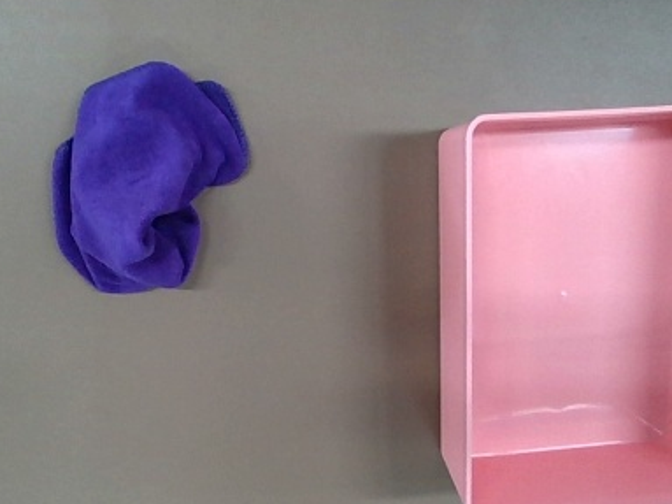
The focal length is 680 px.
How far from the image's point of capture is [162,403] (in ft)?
1.924

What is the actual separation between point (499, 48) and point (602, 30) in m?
0.089

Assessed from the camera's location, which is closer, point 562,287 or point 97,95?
point 97,95

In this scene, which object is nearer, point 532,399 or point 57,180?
point 57,180

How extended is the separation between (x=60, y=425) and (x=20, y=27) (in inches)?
13.16

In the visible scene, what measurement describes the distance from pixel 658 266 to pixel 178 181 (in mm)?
431

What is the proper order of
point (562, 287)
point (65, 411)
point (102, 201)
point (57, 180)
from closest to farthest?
point (102, 201) → point (57, 180) → point (65, 411) → point (562, 287)

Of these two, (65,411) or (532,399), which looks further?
(532,399)

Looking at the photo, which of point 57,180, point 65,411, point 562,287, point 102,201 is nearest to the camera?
point 102,201

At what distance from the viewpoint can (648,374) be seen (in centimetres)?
64.7

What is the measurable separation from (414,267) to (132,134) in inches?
10.27

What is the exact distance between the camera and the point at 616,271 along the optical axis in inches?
24.57

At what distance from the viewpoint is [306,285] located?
588mm

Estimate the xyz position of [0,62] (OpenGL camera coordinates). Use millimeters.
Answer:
(-265, 150, -522)

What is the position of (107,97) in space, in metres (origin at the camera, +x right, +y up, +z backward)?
(-0.175, 0.118, -0.514)

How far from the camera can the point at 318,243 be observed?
0.583 metres

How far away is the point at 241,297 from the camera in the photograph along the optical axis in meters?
0.582

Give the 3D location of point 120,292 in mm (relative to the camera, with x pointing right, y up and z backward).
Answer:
(-182, -34, -559)

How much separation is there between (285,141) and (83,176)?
0.540 feet

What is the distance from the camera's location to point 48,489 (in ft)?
1.917

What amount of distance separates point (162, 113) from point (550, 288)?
0.366 meters

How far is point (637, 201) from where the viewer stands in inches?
24.27

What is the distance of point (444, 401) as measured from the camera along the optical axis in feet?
1.976
